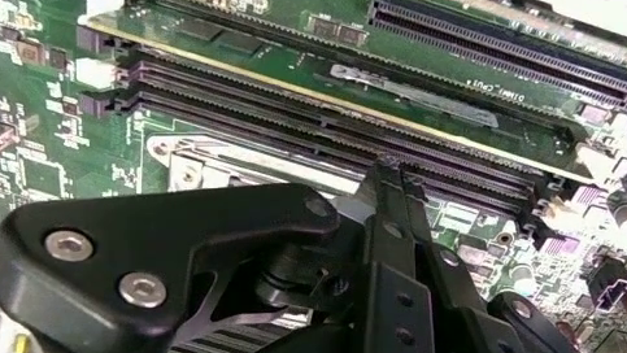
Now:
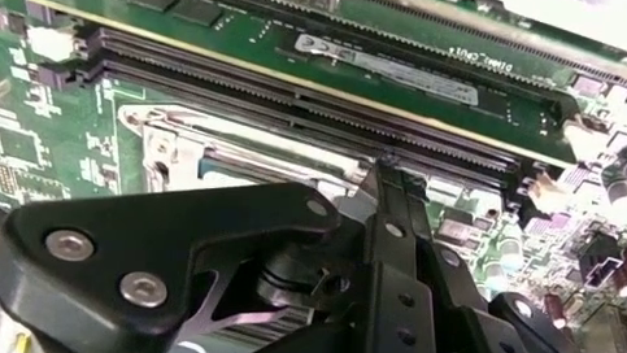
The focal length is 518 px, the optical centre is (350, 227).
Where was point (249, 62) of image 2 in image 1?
[289, 83]
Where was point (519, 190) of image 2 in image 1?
[534, 211]
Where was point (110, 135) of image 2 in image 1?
[136, 166]
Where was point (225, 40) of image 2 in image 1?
[266, 65]
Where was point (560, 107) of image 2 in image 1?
[570, 132]
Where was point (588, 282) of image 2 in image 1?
[599, 305]
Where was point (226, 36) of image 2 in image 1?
[267, 63]
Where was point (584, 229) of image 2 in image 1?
[593, 254]
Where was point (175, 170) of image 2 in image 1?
hidden
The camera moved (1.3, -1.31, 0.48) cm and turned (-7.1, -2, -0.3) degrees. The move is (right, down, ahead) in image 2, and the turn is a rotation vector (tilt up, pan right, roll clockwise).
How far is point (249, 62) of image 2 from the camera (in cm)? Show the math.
In image 1: (289, 83)
Lens distortion: small
Without the rotation = (289, 83) rotated by (7.1, 2, 0.3) degrees = (306, 11)
Shift in x = 306 − 249 = 57 px
Pixels from centre = 306 − 350 = -44 px
Depth = (focal length × move right − pixels from centre × move ahead) / shift = (518 × 1.3 − (-44) × 0.48) / 57 = (673.4 − (-21.12)) / 57 = 694.52 / 57 = 12.2 cm
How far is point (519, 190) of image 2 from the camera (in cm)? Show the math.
In image 1: (534, 211)
Lens distortion: small
Without the rotation = (534, 211) rotated by (7.1, 2, 0.3) degrees = (557, 147)
Shift in y = 147 − 190 = -43 px
Pixels from centre = 147 − 227 = -80 px
Depth = (focal length × move down − pixels from centre × move ahead) / shift = (518 × (-1.31) − (-80) × 0.48) / (-43) = (-678.58 − (-38.4)) / (-43) = -640.18 / (-43) = 14.9 cm
